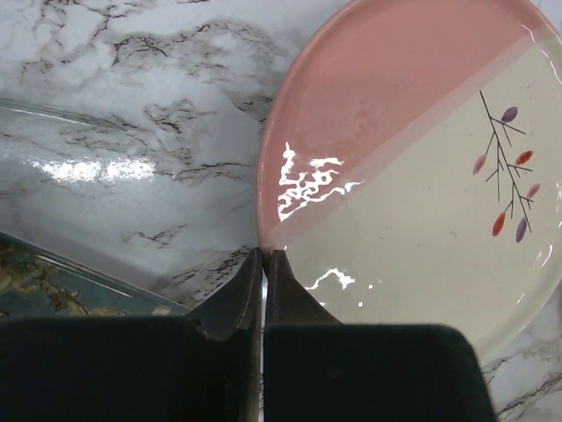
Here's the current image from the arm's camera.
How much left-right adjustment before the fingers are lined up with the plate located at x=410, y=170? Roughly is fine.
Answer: Right 7 cm.
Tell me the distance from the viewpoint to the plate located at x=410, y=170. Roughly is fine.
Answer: About 18 cm.
